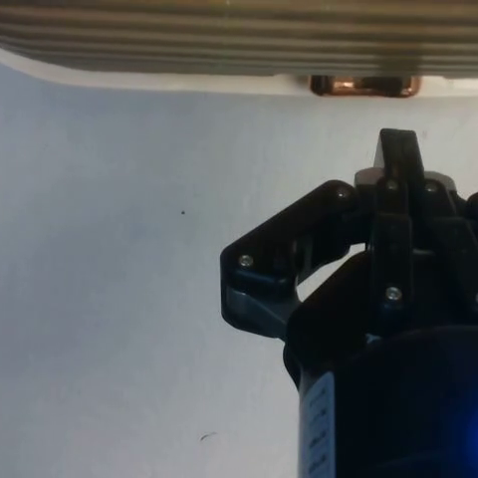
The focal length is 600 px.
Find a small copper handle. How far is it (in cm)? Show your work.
Pixel: (364, 87)
Edge pixels: (310, 87), (419, 87)
Size in pixels = 419 - 310 = 109 px
Actual size ≈ 6.9 cm
Distance = focal length * actual size / size in pixels = 600 * 6.9 / 109 = 38.0 cm
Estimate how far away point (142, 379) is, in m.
0.507
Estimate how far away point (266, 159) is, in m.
0.418
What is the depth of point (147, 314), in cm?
47.5
